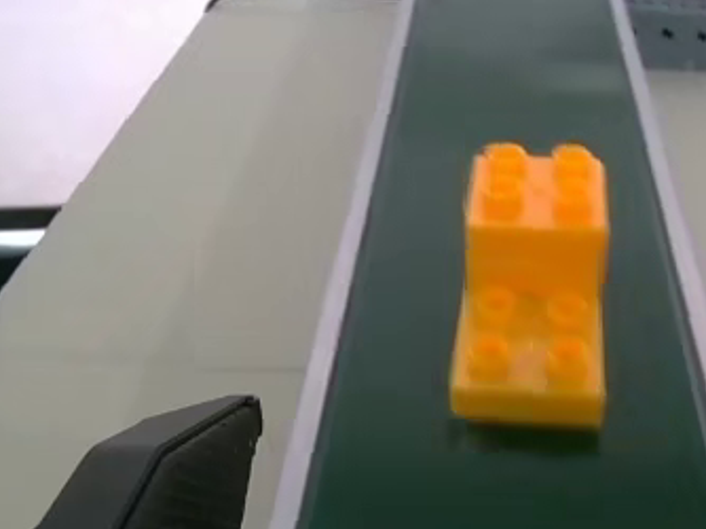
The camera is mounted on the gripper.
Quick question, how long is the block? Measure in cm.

5.6 centimeters

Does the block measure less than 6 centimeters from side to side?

yes

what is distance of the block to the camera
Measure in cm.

17.1 centimeters

